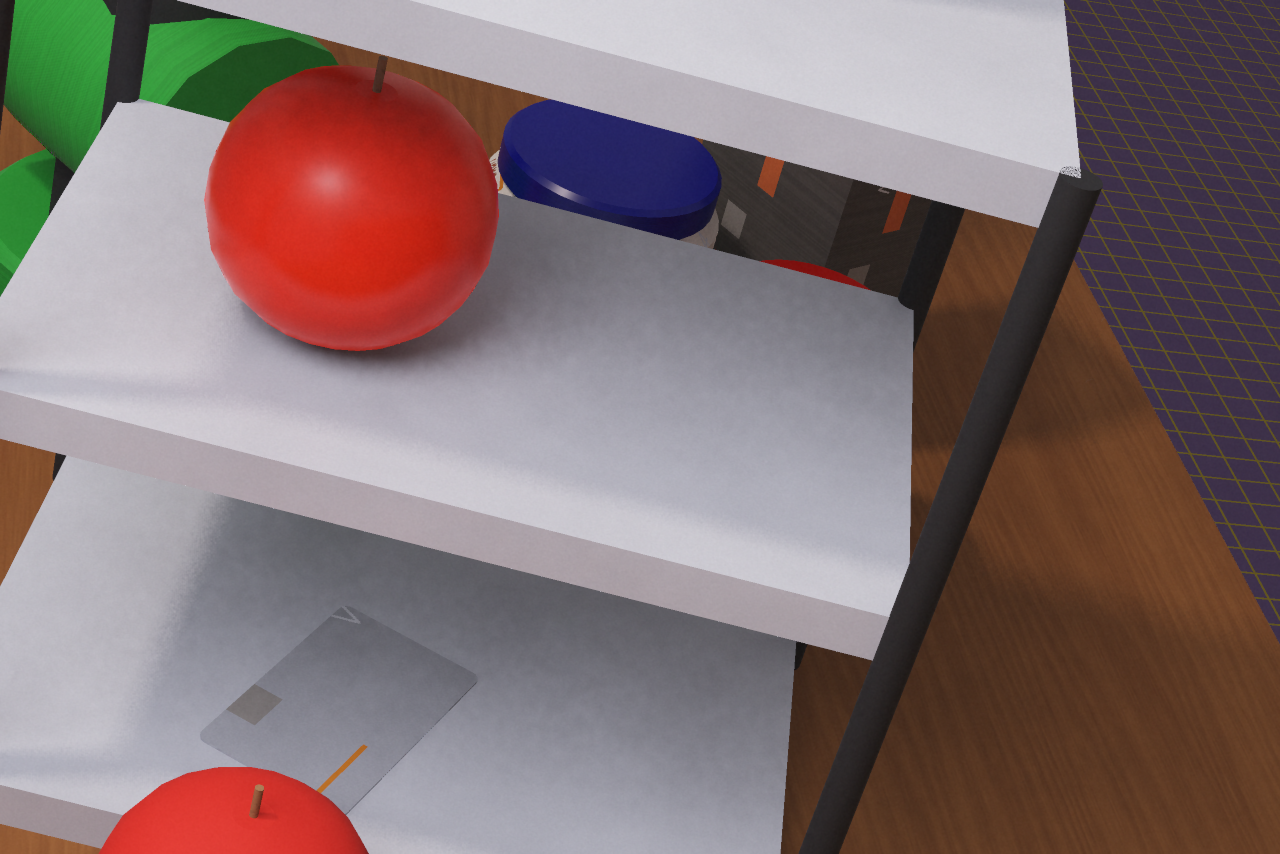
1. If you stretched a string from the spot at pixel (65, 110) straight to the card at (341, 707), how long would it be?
25.2 cm.
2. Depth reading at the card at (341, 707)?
81.6 cm.
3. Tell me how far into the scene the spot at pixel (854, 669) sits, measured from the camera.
92.1 cm.
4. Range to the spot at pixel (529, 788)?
80.7 cm.
